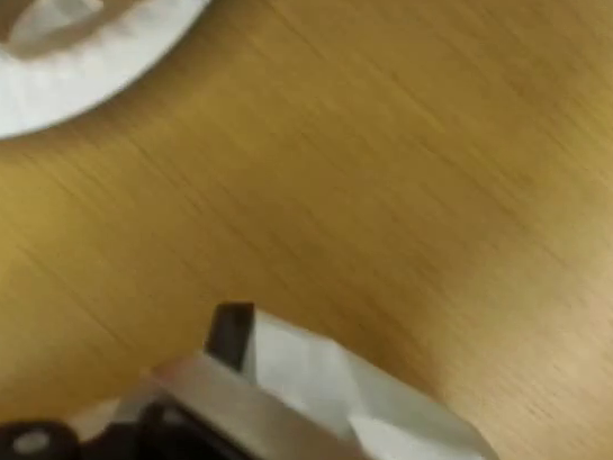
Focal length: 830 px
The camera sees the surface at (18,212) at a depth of 289mm.
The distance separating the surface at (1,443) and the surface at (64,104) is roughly 178mm.
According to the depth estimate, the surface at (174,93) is 272mm from the camera.
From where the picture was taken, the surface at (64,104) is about 264mm away.
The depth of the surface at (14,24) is 270mm.
